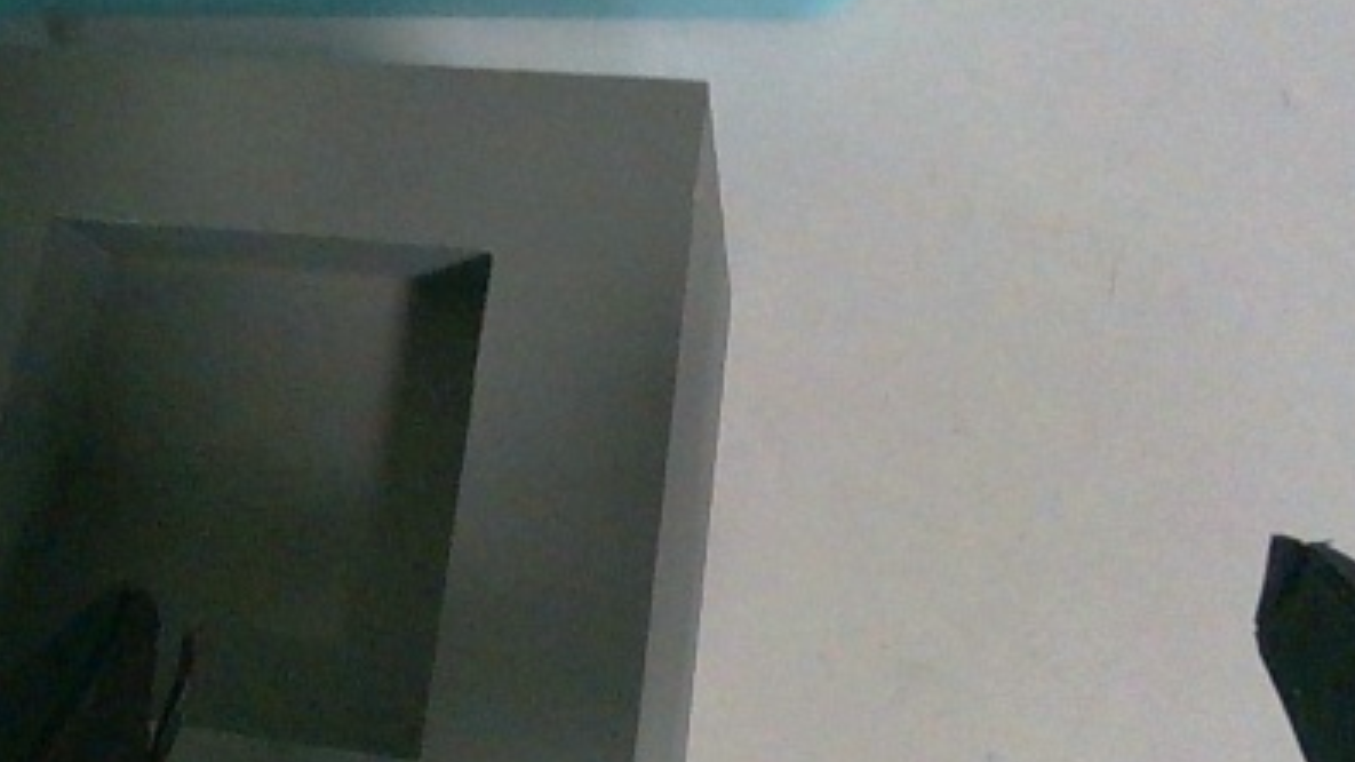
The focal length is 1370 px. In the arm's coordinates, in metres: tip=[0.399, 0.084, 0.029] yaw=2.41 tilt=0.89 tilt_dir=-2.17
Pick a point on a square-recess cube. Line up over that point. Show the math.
Square-recess cube: at (543, 485)
Spot straight below the gripper: (672, 638)
Error right in the image ≈ -0.013 m
Error up in the image ≈ 0.014 m
Image right, in the arm's axes = (cos(yaw), sin(yaw)) = (cos(2.41), sin(2.41)) = (-0.744, 0.668)
Image up, in the arm's axes = (-sin(yaw), cos(yaw)) = (-0.668, -0.744)
Move = error right × image right + error up × image up = -0.013 × (-0.744, 0.668) + 0.014 × (-0.668, -0.744) = (0.000, -0.019) m
Target = tip + move = (0.399, 0.084) + (0.000, -0.019) = (0.399, 0.065) m
Distance to move = √(0.000² + (-0.019)²) = 0.019 m
Lined up before the move (within 0.02 m)? 0.019 < 0.02, so yes
